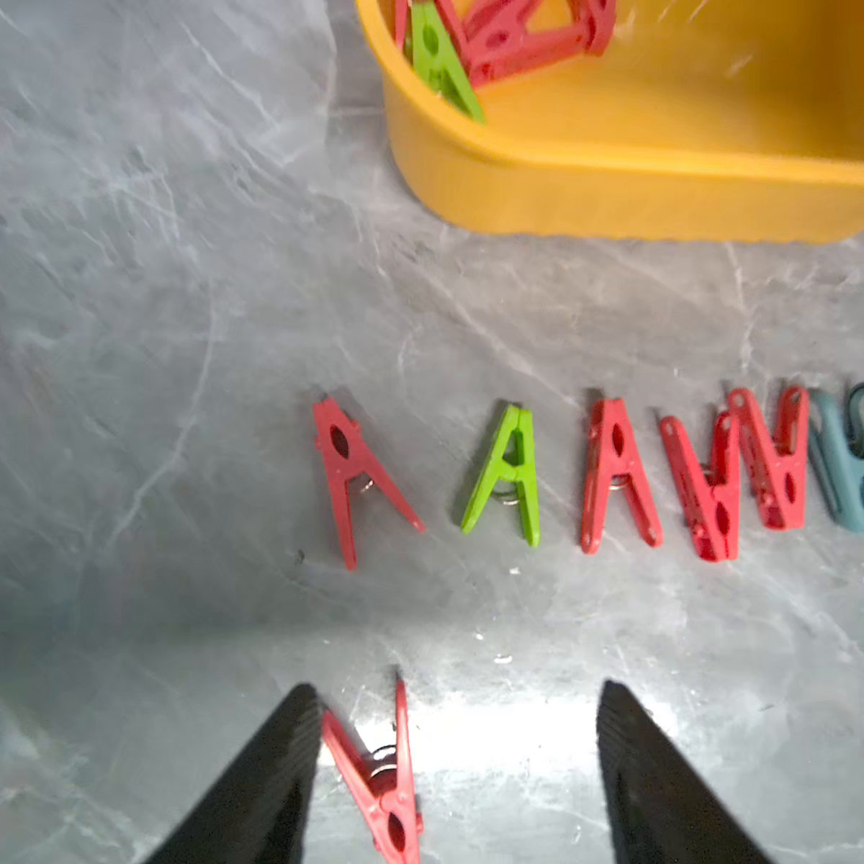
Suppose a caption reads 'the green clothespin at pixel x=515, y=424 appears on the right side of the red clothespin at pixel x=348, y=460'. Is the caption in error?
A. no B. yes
A.
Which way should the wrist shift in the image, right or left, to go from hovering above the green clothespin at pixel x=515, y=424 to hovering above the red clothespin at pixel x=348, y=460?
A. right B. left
B.
